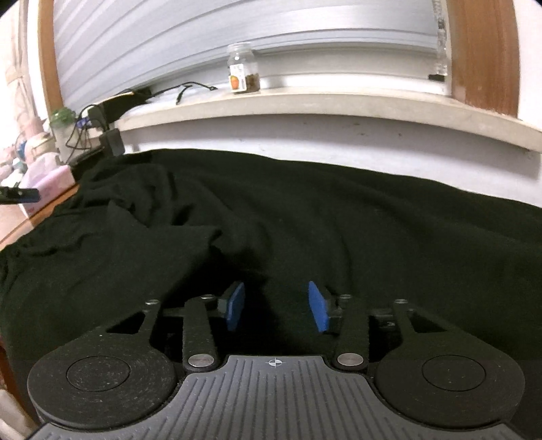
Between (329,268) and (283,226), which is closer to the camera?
(329,268)

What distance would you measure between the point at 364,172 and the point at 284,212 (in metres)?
0.121

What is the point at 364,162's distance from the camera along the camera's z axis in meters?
0.333

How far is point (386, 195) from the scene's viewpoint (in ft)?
0.766

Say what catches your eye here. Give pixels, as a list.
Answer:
- window ledge (305, 102)

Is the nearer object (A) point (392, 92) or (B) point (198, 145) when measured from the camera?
(A) point (392, 92)

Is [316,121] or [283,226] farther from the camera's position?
[316,121]

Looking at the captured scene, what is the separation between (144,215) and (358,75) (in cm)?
37.4

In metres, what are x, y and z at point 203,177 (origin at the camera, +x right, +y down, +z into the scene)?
(-0.096, -0.062, 0.309)

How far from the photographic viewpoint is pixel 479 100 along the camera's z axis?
0.658 feet

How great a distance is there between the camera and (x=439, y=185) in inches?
10.02

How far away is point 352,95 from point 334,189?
0.377ft

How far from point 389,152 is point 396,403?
326 mm

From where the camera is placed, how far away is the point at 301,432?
0.036 m

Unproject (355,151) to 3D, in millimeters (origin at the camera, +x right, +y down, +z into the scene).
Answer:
(107, -104, 332)

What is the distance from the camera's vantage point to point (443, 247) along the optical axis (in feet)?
0.581

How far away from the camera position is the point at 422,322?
7.6cm

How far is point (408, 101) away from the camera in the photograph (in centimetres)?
22.9
